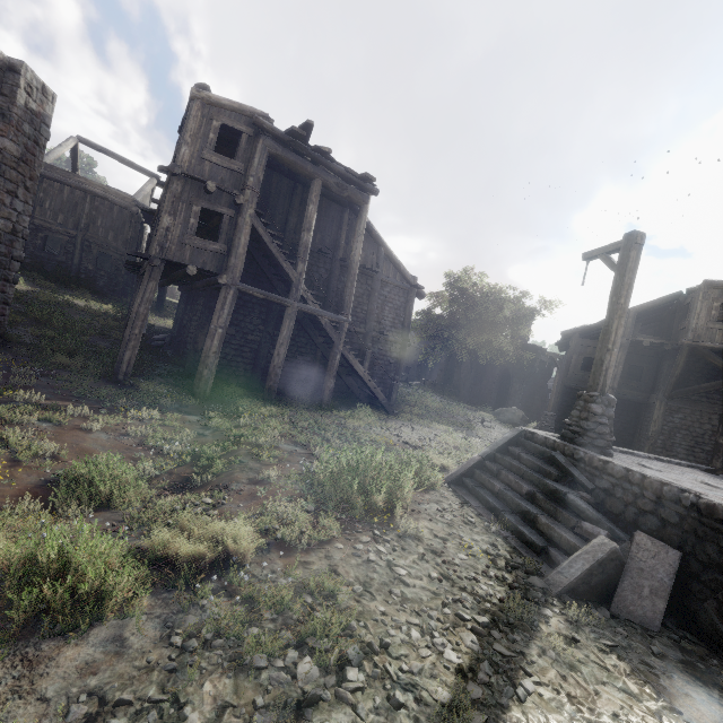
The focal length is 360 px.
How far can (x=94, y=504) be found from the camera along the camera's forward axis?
17.5ft

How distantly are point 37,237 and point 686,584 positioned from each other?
1126 inches

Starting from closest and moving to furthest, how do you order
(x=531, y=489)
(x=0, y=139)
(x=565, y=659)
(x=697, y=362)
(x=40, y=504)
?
1. (x=565, y=659)
2. (x=40, y=504)
3. (x=531, y=489)
4. (x=0, y=139)
5. (x=697, y=362)

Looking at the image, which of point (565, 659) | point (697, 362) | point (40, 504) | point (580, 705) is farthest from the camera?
point (697, 362)

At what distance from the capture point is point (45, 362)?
33.4 ft

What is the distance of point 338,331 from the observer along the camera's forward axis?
14656 mm

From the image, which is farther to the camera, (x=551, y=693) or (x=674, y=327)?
(x=674, y=327)

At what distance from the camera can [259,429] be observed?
8875mm

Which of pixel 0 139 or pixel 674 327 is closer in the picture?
pixel 0 139

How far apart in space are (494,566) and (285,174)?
15417 millimetres

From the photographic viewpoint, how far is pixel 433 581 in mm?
4270

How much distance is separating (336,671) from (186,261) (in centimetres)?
1178

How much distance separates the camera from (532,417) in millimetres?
33812

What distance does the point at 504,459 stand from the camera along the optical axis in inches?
311

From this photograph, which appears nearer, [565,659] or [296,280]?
[565,659]

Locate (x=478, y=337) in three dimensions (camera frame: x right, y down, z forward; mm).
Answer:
(9051, -1880, 27984)

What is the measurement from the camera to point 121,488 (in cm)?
573

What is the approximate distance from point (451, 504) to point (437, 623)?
352 centimetres

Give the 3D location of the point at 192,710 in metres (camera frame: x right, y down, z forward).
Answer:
(-1.06, 2.18, 2.26)

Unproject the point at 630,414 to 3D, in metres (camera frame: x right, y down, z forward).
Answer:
(17.42, 3.40, 23.38)

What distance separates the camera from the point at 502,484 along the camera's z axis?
748 centimetres

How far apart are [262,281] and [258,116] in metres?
5.74

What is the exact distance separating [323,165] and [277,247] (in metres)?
3.65
